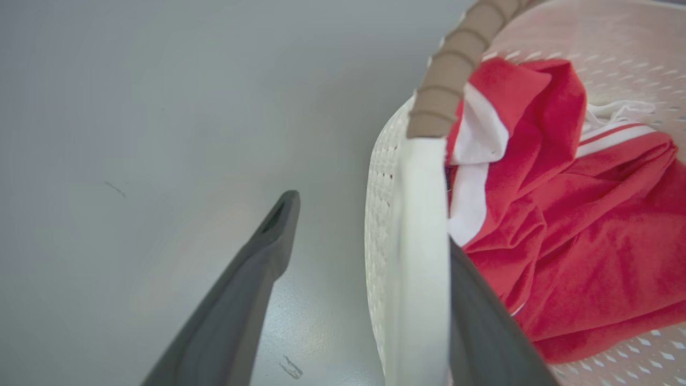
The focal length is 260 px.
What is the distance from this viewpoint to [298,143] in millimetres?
201

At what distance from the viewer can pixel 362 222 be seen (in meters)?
0.215

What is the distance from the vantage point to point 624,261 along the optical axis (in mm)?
165

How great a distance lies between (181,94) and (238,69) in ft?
0.145

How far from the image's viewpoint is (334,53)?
0.198 metres

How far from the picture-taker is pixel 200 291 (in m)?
0.201

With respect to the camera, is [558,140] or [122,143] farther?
[122,143]

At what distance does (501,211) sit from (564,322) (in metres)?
0.117

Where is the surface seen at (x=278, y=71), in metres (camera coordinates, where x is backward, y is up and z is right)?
(-0.194, 0.084, -0.046)

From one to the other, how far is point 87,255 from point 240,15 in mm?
211

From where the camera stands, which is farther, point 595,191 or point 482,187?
point 595,191

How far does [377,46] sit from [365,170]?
96mm

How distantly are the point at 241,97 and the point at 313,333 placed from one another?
19.9 cm

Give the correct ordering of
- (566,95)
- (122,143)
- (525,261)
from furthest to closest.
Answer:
(122,143), (525,261), (566,95)

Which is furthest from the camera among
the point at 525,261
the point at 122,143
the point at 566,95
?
the point at 122,143

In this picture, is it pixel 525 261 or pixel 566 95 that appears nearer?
pixel 566 95

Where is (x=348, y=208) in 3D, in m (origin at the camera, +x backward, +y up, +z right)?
(-0.212, -0.020, 0.006)

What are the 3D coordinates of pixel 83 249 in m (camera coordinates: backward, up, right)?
(-0.188, -0.048, -0.192)

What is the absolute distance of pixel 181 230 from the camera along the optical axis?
0.196 m

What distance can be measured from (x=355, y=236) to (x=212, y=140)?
0.434ft

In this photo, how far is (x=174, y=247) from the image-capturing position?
0.196 m

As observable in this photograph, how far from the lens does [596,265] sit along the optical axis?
170 millimetres

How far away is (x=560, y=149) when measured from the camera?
0.136 m
